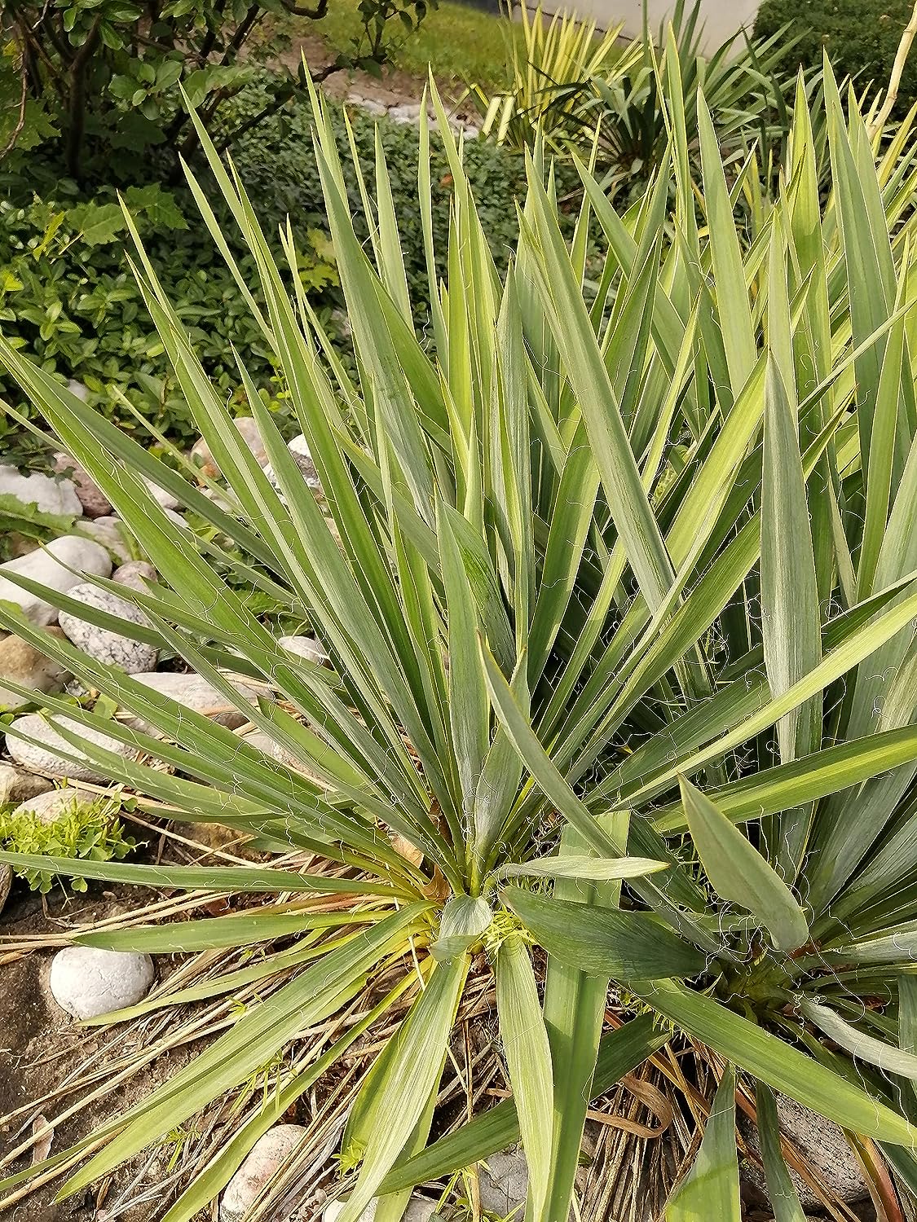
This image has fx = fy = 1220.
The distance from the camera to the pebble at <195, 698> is 1112 mm.
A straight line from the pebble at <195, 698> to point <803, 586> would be 619 mm long.
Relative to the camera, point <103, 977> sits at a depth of 929 mm.
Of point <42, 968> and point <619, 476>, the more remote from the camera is point <42, 968>.
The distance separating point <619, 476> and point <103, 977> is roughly 557 mm.
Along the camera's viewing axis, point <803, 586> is 680 mm out.
